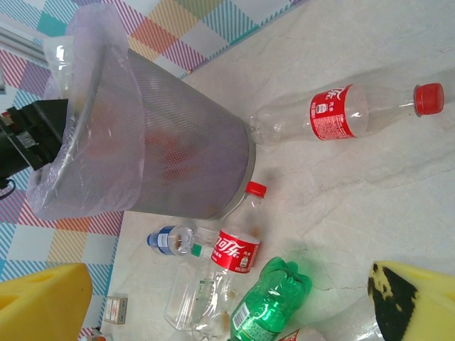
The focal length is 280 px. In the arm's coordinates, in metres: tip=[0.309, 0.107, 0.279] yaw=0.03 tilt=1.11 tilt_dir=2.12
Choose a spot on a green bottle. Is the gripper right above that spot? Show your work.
Green bottle: at (261, 316)
Going straight down, the gripper lands at: (429, 291)
Gap right in the image ≈ -0.165 m
Gap up in the image ≈ -0.024 m
Image right, in the arm's axes = (cos(yaw), sin(yaw)) = (cos(0.03), sin(0.03)) = (1.000, 0.030)
Image up, in the arm's axes = (-sin(yaw), cos(yaw)) = (-0.030, 1.000)
Move = gap right × image right + gap up × image up = -0.165 × (1.000, 0.030) + (-0.024) × (-0.030, 1.000) = (-0.164, -0.029) m
New position = tip + move = (0.309, 0.107) + (-0.164, -0.029) = (0.145, 0.078) m
Distance to move = √((-0.164)² + (-0.029)²) = 0.167 m
Lined up (within 0.02 m)? 0.167 ≥ 0.02, so no
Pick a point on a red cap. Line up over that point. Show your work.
Red cap: at (429, 97)
Going straight down, the gripper lands at: (429, 291)
Gap right in the image ≈ 0.056 m
Gap up in the image ≈ 0.168 m
Image right, in the arm's axes = (cos(yaw), sin(yaw)) = (cos(0.03), sin(0.03)) = (1.000, 0.030)
Image up, in the arm's axes = (-sin(yaw), cos(yaw)) = (-0.030, 1.000)
Move = gap right × image right + gap up × image up = 0.056 × (1.000, 0.030) + 0.168 × (-0.030, 1.000) = (0.051, 0.170) m
New position = tip + move = (0.309, 0.107) + (0.051, 0.170) = (0.360, 0.277) m
Distance to move = √(0.051² + 0.170²) = 0.177 m
Lined up before moving (within 0.02 m)? 0.177 ≥ 0.02, so no
